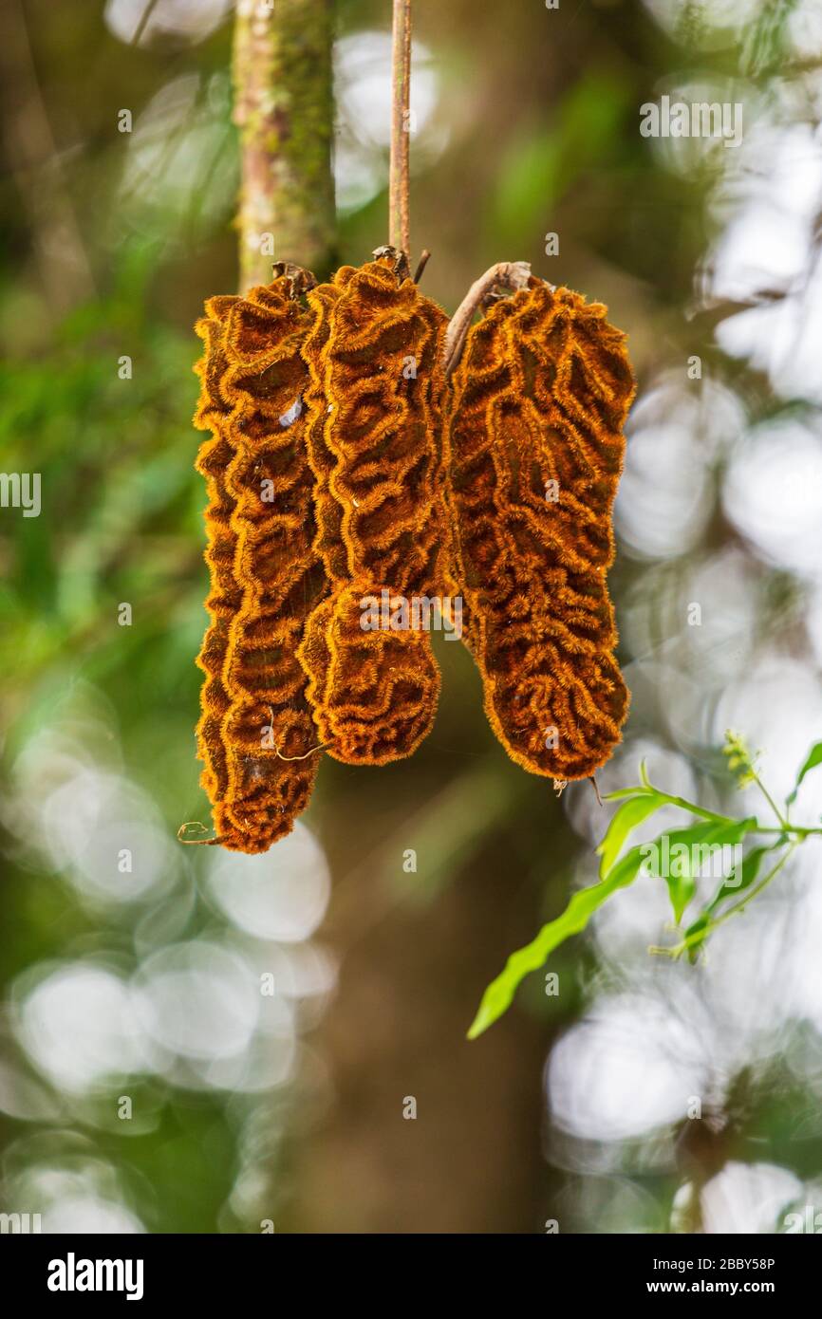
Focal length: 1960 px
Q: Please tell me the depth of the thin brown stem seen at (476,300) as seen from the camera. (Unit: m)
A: 0.420 metres
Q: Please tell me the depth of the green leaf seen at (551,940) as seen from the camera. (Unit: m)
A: 0.413 metres
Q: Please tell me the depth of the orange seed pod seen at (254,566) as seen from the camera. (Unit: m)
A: 0.408 metres
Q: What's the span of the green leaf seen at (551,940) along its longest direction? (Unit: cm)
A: 5.4 centimetres
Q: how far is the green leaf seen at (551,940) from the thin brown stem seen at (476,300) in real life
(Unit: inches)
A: 5.4 inches
